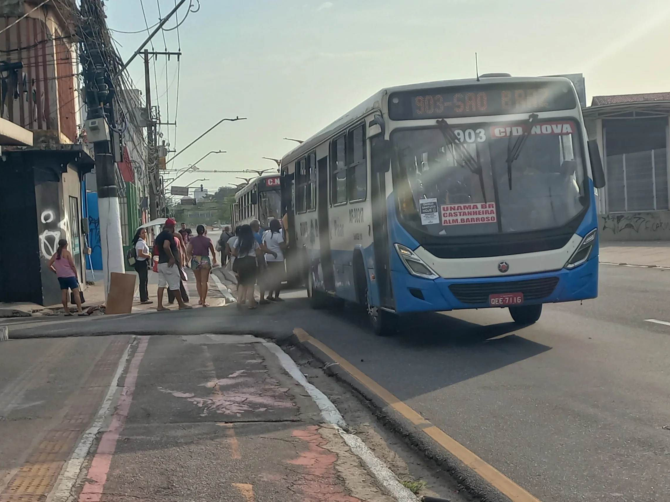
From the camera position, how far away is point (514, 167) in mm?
9339

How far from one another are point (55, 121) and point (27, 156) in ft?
4.67

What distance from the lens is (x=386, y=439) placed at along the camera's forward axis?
5.98 metres

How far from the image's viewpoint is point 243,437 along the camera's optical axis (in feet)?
19.5

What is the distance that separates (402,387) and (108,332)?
6514mm

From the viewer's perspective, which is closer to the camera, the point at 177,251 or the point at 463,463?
the point at 463,463

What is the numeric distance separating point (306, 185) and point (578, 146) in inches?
242

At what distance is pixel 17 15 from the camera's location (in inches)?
722

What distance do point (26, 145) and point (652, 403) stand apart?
9.27 m

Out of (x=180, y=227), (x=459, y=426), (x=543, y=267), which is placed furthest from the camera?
(x=180, y=227)

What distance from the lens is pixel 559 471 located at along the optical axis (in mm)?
4926

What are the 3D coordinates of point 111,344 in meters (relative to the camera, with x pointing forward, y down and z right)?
(11.14, 1.30, -3.13)

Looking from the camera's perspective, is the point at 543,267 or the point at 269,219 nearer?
the point at 543,267

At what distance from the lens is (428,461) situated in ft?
17.6

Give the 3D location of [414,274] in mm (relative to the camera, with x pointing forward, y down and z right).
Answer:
(9207, 275, 908)

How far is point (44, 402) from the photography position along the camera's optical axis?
24.5 ft

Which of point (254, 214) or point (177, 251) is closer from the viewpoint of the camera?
point (177, 251)

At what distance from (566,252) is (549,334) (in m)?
1.37

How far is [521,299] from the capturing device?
9.16 metres

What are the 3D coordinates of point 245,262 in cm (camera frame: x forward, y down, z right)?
(1515, 21, -170)

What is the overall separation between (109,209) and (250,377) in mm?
9098

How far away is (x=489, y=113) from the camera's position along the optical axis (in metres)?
9.47

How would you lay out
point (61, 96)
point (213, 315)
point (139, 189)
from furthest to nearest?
point (139, 189) > point (61, 96) > point (213, 315)
